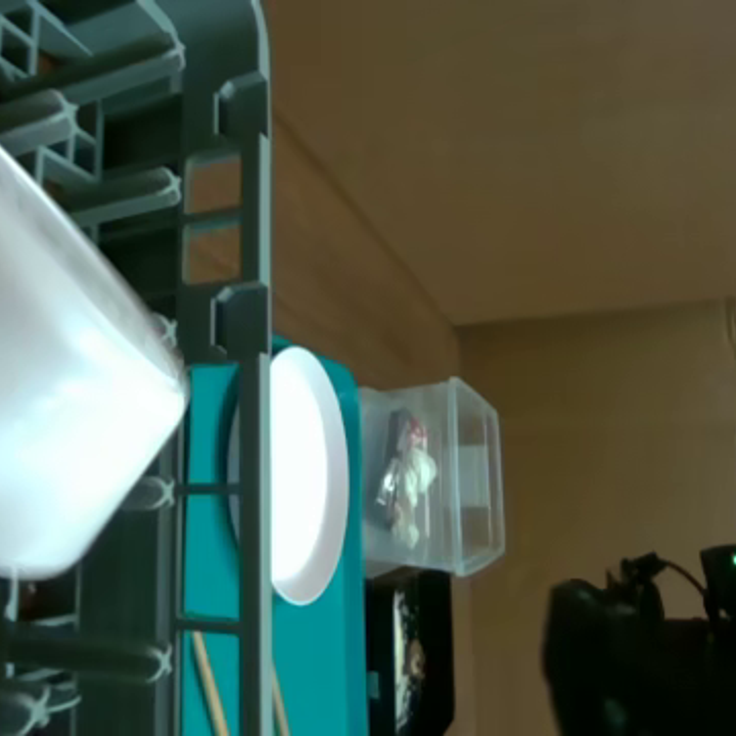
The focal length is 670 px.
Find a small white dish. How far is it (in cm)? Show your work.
Location: (309, 446)
Edge pixels: (309, 352), (309, 602)
Size in pixels = 602 - 352 = 250 px
Real size ≈ 18.5 cm
Depth = focal length × real size / size in pixels = 670 × 18.5 / 250 = 49.6 cm
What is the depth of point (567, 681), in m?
0.089
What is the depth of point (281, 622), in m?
0.481
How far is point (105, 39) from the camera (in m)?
0.286
